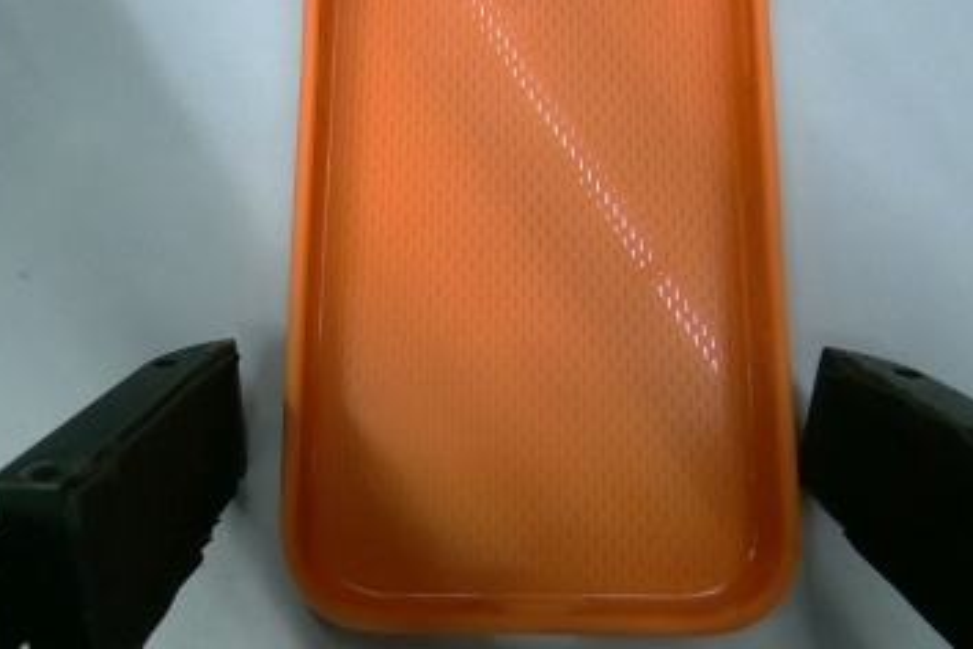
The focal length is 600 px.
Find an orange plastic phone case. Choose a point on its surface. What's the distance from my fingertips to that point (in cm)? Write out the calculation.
Where the fingertips would meet: pixel (508, 364), depth ≈ 11.2 cm
Orange plastic phone case: pixel (537, 306), depth ≈ 9.5 cm
Forward = object depth - fingertip depth = 9.5 - 11.2 = -1.7 cm
Right of the fingertips ≈ 0.3 cm
Down from the fingertips ≈ -1.0 cm
Distance = sqrt(forward^2 + right^2 + down^2) = sqrt((-1.7)^2 + 0.3^2 + (-1.0)^2) = 2.0 cm
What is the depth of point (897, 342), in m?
0.094
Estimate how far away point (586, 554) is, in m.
0.090
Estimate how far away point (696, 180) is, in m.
0.097
